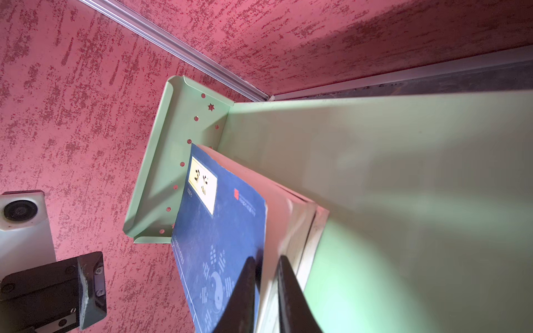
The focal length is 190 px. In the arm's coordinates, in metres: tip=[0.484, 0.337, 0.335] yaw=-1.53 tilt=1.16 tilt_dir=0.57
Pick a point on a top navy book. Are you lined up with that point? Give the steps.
Top navy book: at (219, 230)
Spot straight below the gripper: (264, 269)
Offset right in the image ≈ -0.052 m
Offset up in the image ≈ 0.023 m
Image right, in the arm's axes = (cos(yaw), sin(yaw)) = (cos(-1.53), sin(-1.53)) = (0.041, -0.999)
Image up, in the arm's axes = (-sin(yaw), cos(yaw)) = (0.999, 0.041)
Move = offset right · image right + offset up · image up = -0.052 · (0.041, -0.999) + 0.023 · (0.999, 0.041) = (0.021, 0.053) m
New position = tip + move = (0.484, 0.337) + (0.021, 0.053) = (0.505, 0.390) m
Length of the move = √(0.021² + 0.053²) = 0.057 m
Lined up (within 0.02 m)? 0.057 ≥ 0.02, so no
